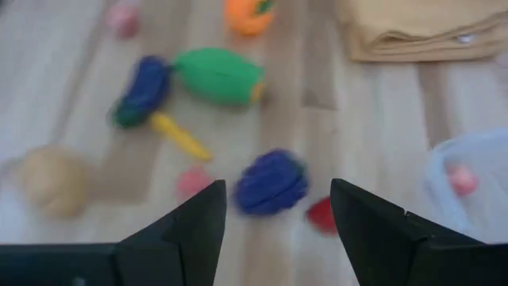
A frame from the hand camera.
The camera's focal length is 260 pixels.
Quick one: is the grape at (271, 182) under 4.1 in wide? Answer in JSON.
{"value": true}
